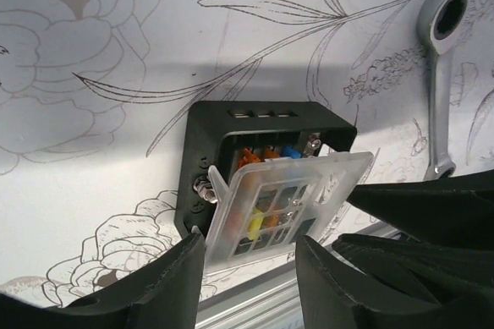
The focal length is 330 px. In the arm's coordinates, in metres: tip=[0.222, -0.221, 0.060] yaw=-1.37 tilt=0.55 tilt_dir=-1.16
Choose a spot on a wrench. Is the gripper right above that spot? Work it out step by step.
Wrench: at (442, 13)
Spot straight below the gripper: (224, 221)
Offset right in the picture: about 0.166 m
Offset up in the picture: about 0.061 m
Picture right, in the arm's axes = (cos(yaw), sin(yaw)) = (cos(-1.37), sin(-1.37)) = (0.199, -0.980)
Picture up, in the arm's axes = (-sin(yaw), cos(yaw)) = (0.980, 0.199)
Move = offset right * picture right + offset up * picture up = 0.166 * (0.199, -0.980) + 0.061 * (0.980, 0.199) = (0.093, -0.151) m
Goal = tip + move = (0.222, -0.221) + (0.093, -0.151) = (0.315, -0.372) m
Length of the move = sqrt(0.093^2 + (-0.151)^2) = 0.177 m
Lined up (within 0.02 m)? 0.177 >= 0.02, so no
